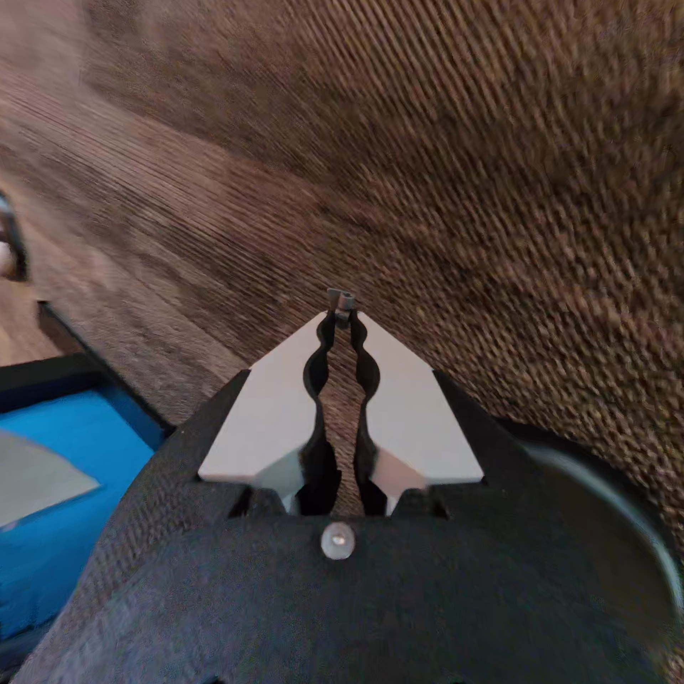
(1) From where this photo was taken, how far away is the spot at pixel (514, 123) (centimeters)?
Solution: 20.9cm
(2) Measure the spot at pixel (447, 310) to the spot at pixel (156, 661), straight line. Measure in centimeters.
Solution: 26.6cm
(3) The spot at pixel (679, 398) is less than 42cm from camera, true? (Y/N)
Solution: Y
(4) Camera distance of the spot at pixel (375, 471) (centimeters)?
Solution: 7.3cm
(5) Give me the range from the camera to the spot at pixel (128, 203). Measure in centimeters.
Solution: 47.9cm
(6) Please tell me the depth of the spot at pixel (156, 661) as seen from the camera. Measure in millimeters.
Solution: 38mm
